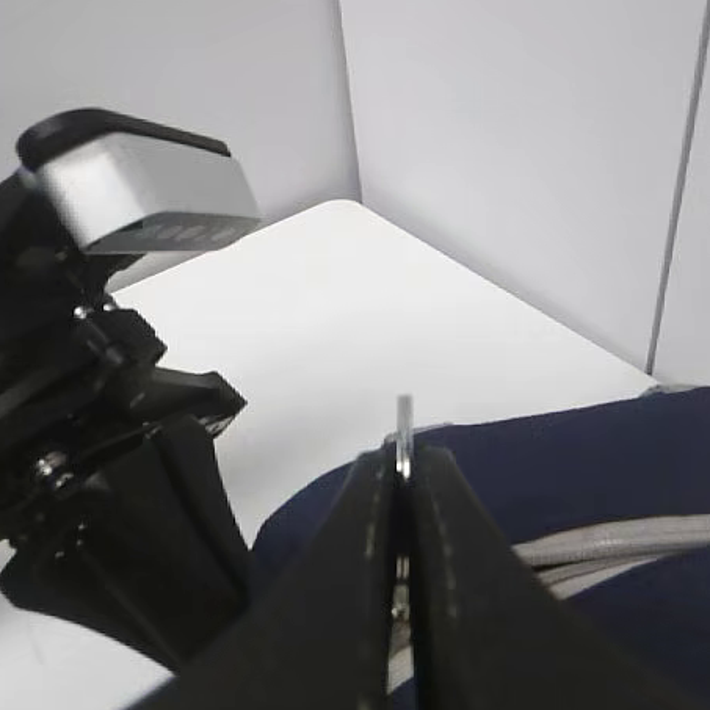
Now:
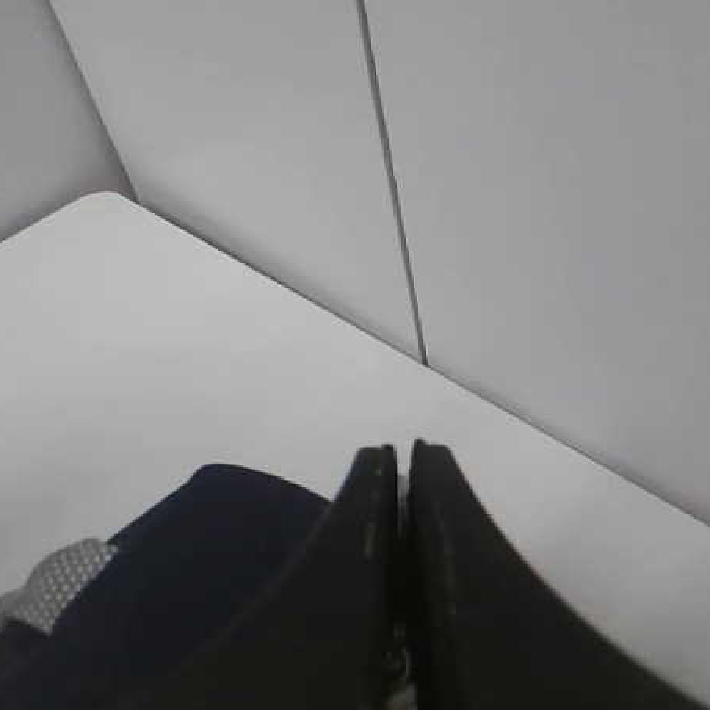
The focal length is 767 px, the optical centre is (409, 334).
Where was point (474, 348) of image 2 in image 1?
[705, 365]
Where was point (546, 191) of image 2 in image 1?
out of view
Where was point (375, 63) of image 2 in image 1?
[689, 129]
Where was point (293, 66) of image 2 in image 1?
[601, 121]
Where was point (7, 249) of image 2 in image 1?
[266, 233]
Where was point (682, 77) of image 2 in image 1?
out of view
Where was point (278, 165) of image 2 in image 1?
[547, 195]
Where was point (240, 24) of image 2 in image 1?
[557, 83]
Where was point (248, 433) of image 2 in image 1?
[498, 405]
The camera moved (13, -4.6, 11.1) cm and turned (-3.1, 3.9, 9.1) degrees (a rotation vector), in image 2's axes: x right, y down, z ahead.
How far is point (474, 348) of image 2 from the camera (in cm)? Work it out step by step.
In image 1: (705, 365)
Lens distortion: small
Without the rotation = (705, 365) rotated by (3.1, -3.9, -9.1) degrees = (645, 281)
Shift in x = 645 - 474 = 171 px
Pixels from centre = 645 - 409 = 236 px
Depth = (focal length × move right - pixels from centre × move ahead) / shift = (767 × 13 - 236 × 11.1) / 171 = (9971 - 2619.6) / 171 = 7351.4 / 171 = 43.0 cm
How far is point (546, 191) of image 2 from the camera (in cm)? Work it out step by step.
In image 1: out of view, so can't triangulate
Estimated depth ≈ 32.4 cm
